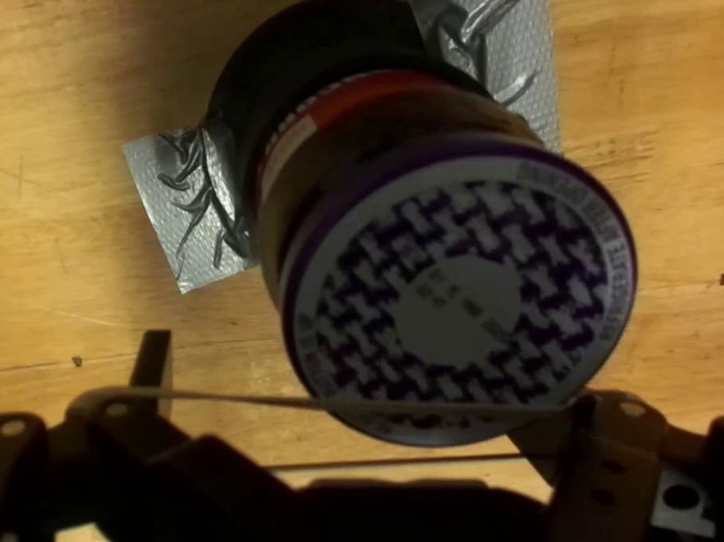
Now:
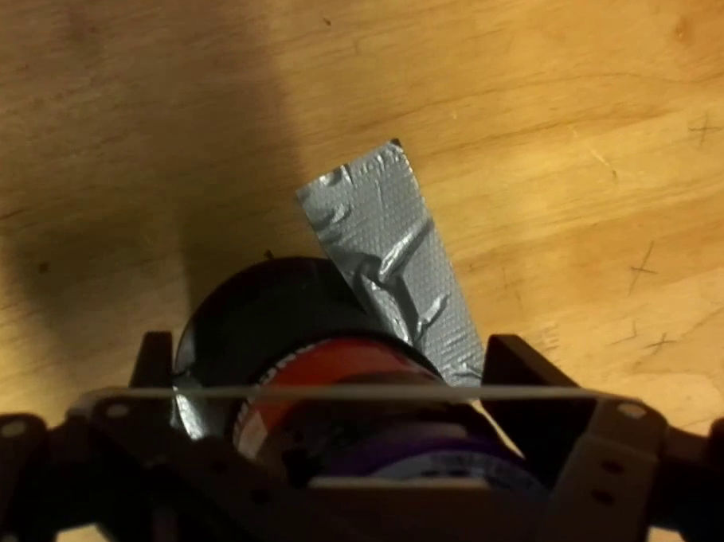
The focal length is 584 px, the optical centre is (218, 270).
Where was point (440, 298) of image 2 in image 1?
[526, 75]
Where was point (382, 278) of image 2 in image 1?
[465, 37]
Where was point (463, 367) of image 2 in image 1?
hidden
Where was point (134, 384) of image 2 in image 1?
on the gripper
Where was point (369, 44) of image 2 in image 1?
out of view
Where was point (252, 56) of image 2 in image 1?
out of view
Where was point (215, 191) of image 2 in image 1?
out of view
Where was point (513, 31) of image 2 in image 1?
out of view
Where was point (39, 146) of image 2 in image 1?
out of view
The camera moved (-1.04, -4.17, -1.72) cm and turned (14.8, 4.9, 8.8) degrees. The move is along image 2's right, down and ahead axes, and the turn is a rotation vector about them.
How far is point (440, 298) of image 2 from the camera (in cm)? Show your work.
In image 1: (526, 75)
Lens distortion: small
With the camera's turn undone = (526, 75) rotated by (-14.8, -4.9, -8.8) degrees = (431, 200)
Parallax in y = 200 − 298 = -98 px
Pixels from centre = 200 − 270 = -70 px
Depth = (focal length × move down − pixels from centre × move ahead) / parallax = (584 × (-4.17) − (-70) × (-1.72)) / (-98) = (-2435.28 − 120.4) / (-98) = -2555.68 / (-98) = 26.1 cm
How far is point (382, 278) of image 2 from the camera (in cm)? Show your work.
In image 1: (465, 37)
Lens distortion: small
With the camera's turn undone = (465, 37) rotated by (-14.8, -4.9, -8.8) degrees = (370, 175)
Parallax in y = 175 − 278 = -103 px
Pixels from centre = 175 − 270 = -95 px
Depth = (focal length × move down − pixels from centre × move ahead) / parallax = (584 × (-4.17) − (-95) × (-1.72)) / (-103) = (-2435.28 − 163.4) / (-103) = -2598.68 / (-103) = 25.2 cm
